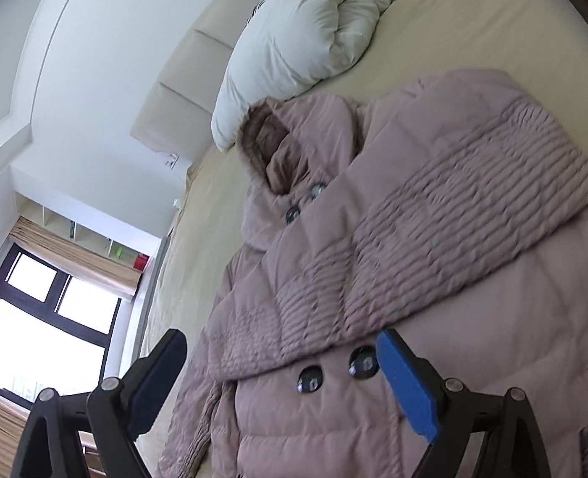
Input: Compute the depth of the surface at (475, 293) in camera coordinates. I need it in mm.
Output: 120 mm.
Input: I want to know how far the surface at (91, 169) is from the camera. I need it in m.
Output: 1.661 m.
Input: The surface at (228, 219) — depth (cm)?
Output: 61.1 cm.
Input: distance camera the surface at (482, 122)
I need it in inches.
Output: 6.0 in.
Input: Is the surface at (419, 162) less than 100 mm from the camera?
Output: No.
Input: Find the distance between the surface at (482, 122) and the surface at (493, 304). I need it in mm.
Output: 145 mm.
